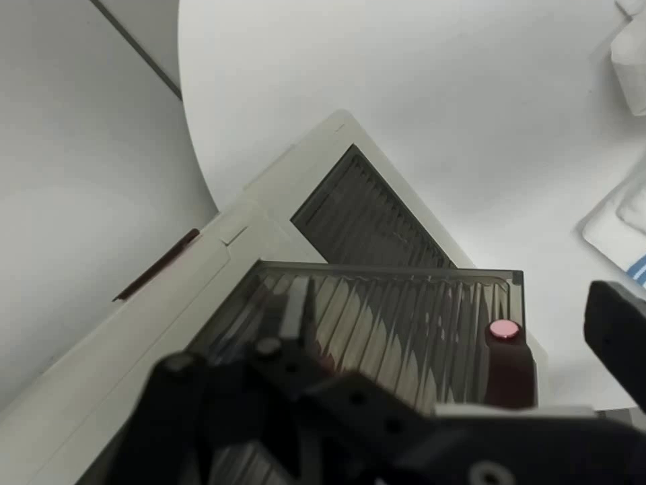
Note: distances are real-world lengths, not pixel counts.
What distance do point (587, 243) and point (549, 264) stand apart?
0.053 metres

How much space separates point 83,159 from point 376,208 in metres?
0.435

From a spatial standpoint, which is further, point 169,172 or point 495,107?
point 169,172

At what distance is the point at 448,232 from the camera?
657 millimetres

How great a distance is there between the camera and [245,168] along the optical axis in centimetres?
73.0

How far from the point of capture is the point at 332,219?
0.491 metres

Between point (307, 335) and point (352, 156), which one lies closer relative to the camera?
point (307, 335)

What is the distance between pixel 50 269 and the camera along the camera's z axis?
61.9cm

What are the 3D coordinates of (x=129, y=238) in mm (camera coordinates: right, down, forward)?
(-270, -6, 713)

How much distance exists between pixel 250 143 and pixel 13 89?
323mm

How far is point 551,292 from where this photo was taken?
646 mm

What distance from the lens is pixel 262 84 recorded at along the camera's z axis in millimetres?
655

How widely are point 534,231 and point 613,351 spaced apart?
512 mm

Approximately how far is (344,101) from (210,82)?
192 millimetres

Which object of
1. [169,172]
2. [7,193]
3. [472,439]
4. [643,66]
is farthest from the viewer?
[169,172]

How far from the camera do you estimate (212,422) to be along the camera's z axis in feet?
0.361

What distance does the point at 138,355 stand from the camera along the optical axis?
294mm

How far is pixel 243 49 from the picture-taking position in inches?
25.22

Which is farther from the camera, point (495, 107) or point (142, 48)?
point (142, 48)

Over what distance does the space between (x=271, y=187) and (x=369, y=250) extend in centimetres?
12.7

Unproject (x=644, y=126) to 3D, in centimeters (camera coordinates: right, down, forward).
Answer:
(34.9, -12.6, 51.6)

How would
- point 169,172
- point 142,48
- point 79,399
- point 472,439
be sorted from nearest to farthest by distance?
point 472,439 < point 79,399 < point 169,172 < point 142,48

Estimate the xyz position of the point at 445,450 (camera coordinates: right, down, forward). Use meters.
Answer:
(0.019, 0.032, 0.076)
